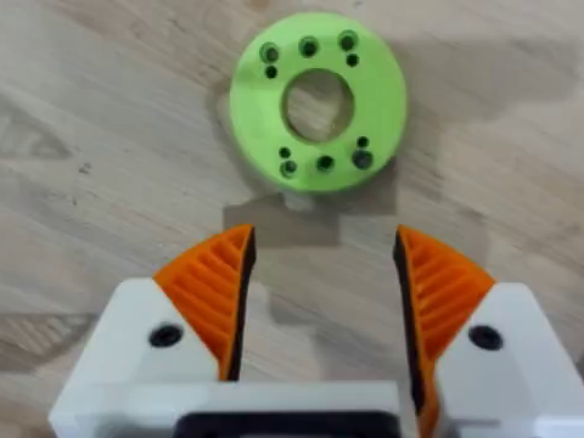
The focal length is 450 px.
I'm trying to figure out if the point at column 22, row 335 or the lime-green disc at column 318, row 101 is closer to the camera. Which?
The lime-green disc at column 318, row 101
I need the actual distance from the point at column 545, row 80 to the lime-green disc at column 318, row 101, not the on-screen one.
121 mm
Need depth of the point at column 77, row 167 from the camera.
251 mm
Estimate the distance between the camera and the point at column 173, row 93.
237 mm
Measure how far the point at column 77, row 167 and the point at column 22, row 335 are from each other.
117 mm
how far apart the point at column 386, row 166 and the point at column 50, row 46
186 mm
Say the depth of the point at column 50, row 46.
233 mm
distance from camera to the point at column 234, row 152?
245 mm
